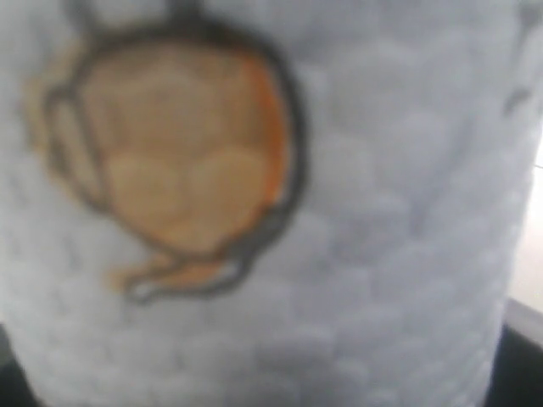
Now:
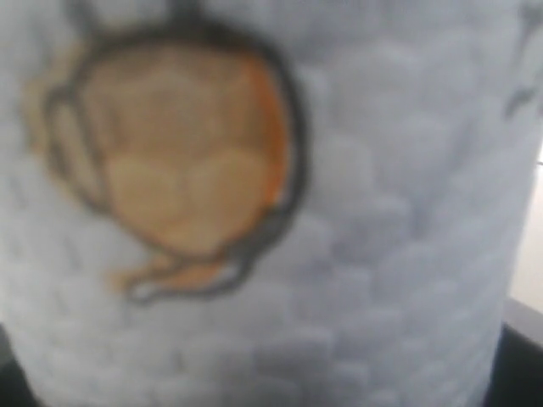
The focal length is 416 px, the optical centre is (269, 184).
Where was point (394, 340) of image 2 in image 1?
moved
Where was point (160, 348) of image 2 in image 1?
moved
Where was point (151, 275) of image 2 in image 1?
moved
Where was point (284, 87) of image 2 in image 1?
moved
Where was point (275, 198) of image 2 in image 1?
moved
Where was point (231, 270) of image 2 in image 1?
moved
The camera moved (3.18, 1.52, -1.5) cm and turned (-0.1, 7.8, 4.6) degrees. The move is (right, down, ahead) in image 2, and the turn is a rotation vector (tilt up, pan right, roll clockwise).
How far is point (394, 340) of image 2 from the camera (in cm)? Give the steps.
Match in image 1: it moved, so can't triangulate
Depth by eye ≈ 5.9 cm
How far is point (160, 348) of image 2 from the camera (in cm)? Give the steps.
Match in image 1: it moved, so can't triangulate
Depth by eye ≈ 5.6 cm
